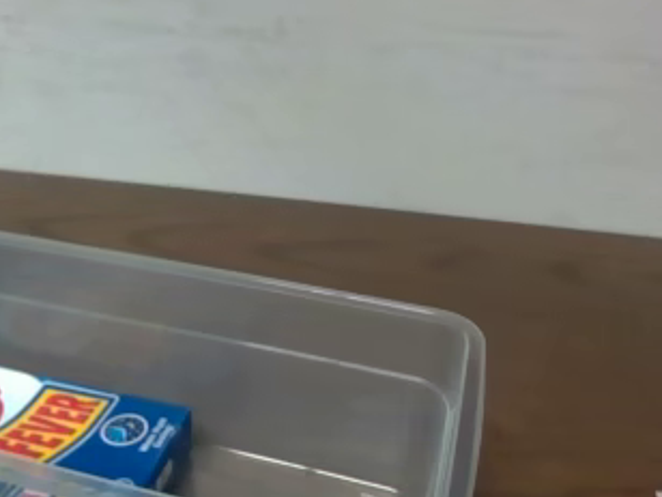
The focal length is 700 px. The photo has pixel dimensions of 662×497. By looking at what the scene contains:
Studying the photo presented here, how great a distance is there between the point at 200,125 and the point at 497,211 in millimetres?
266

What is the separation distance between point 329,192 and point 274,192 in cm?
5.0

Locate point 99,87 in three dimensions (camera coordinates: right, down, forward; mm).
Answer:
(-202, -140, 609)

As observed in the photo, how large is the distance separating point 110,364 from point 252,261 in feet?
0.655

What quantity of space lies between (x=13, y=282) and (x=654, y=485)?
0.328 metres

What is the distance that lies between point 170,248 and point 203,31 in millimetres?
182

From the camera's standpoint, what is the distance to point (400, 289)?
0.501 meters

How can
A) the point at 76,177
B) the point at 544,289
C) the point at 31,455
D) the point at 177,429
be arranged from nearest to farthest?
the point at 31,455
the point at 177,429
the point at 544,289
the point at 76,177

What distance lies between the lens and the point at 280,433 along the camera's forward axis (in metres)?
0.330

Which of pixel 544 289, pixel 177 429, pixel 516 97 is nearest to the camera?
pixel 177 429

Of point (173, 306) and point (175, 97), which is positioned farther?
point (175, 97)

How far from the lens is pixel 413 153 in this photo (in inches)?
23.39

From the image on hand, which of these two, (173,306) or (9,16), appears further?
(9,16)

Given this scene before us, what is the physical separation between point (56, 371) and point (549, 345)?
0.298 meters

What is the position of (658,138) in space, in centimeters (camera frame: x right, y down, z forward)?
(25.5, -8.4, 56.1)

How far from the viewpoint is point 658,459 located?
1.187 feet

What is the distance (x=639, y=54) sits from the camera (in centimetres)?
53.6

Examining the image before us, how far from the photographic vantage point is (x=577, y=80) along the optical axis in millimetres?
550

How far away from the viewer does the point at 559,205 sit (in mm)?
595

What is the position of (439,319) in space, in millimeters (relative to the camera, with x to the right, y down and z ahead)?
(43, 29, 281)

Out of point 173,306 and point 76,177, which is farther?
point 76,177

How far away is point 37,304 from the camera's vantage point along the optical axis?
330mm

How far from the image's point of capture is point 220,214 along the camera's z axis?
596 mm
